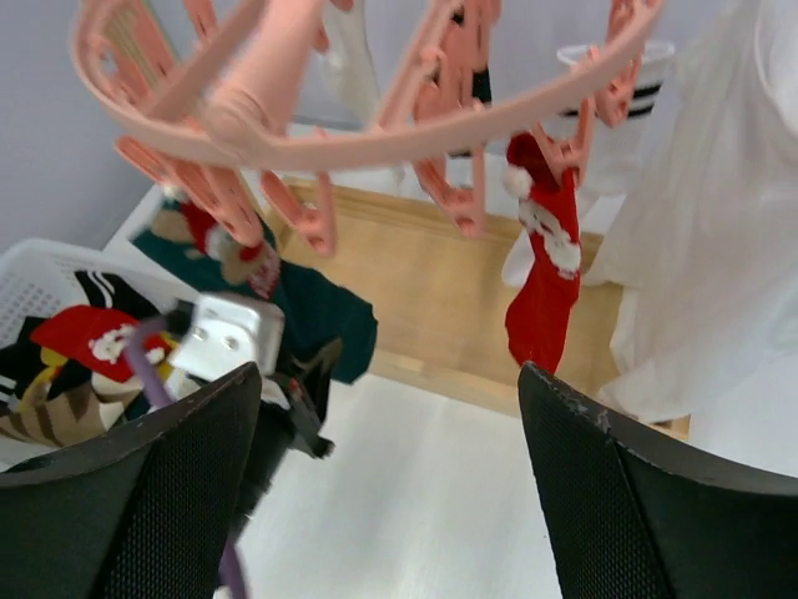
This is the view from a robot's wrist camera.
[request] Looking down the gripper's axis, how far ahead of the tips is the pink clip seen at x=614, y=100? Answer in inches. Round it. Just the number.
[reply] 7
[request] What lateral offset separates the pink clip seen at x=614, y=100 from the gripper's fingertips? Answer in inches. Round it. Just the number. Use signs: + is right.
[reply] +5
